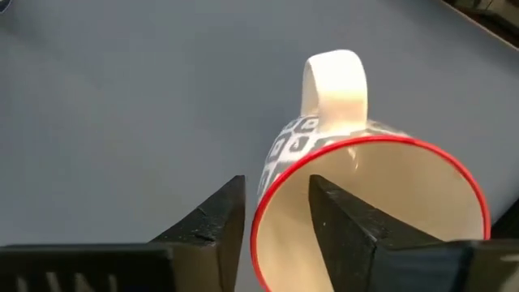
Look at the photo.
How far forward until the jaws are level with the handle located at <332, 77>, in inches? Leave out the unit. 0.5
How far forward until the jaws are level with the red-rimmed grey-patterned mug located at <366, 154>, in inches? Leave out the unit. 1.0
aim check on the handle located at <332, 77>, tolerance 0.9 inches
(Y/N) N
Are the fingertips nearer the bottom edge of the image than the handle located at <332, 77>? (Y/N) Y
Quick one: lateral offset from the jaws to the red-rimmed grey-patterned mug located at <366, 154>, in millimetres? right: 43
